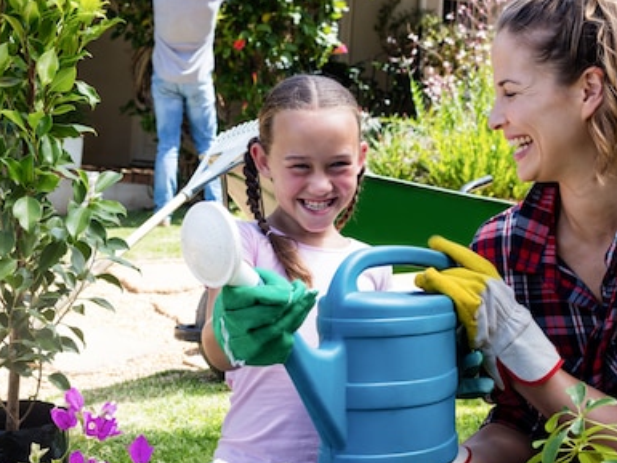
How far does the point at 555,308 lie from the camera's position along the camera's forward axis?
1551mm

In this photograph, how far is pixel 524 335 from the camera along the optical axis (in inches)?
52.6

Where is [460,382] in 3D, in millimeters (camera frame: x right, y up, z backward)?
(198, -196, -1389)

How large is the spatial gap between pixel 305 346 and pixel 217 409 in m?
1.99

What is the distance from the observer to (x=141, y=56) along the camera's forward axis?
8278 millimetres

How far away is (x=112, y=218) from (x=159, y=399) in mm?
1342

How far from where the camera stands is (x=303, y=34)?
24.9 feet

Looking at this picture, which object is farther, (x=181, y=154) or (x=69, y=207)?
(x=181, y=154)

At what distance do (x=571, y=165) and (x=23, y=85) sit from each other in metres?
1.00

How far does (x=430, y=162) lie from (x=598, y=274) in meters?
4.77

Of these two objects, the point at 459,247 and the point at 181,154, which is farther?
the point at 181,154

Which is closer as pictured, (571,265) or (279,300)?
(279,300)

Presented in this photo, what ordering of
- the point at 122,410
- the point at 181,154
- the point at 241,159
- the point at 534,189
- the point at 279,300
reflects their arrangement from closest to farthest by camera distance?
the point at 279,300
the point at 534,189
the point at 241,159
the point at 122,410
the point at 181,154

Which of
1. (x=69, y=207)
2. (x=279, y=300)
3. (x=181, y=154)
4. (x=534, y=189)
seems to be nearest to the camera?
(x=279, y=300)

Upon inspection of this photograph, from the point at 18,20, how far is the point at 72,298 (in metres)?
0.53

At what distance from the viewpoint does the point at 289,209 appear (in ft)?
5.78

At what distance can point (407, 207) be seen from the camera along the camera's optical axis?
9.30 feet

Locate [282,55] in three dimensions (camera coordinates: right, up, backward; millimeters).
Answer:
(-179, 1232, -7480)

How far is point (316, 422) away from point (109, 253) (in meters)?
0.93

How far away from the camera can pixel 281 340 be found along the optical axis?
1.12 metres

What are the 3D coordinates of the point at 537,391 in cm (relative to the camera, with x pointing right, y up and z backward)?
(30, -21, -137)

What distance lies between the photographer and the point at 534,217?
162cm

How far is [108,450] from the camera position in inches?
108
